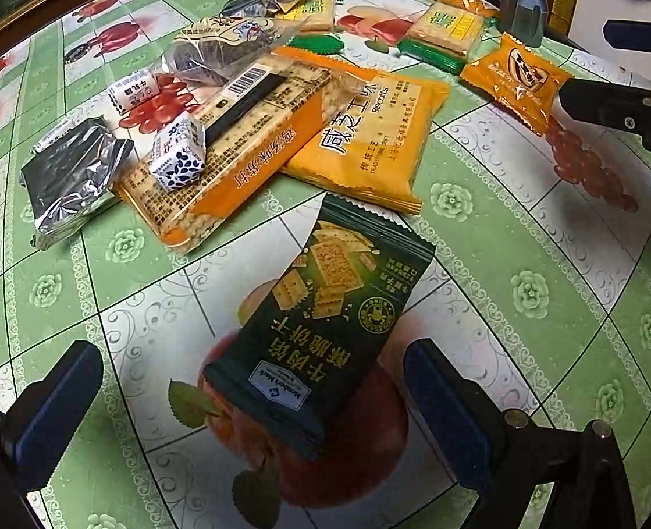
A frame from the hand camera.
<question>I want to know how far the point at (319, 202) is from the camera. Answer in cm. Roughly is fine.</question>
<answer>17 cm.</answer>
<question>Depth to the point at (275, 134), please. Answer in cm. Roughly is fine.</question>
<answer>15 cm.</answer>
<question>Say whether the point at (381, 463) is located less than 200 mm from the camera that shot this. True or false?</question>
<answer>True.</answer>
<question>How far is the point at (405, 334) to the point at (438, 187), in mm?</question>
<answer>76 mm.</answer>
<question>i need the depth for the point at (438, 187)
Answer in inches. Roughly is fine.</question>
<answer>7 in.</answer>
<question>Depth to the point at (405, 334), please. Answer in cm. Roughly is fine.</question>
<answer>14 cm.</answer>
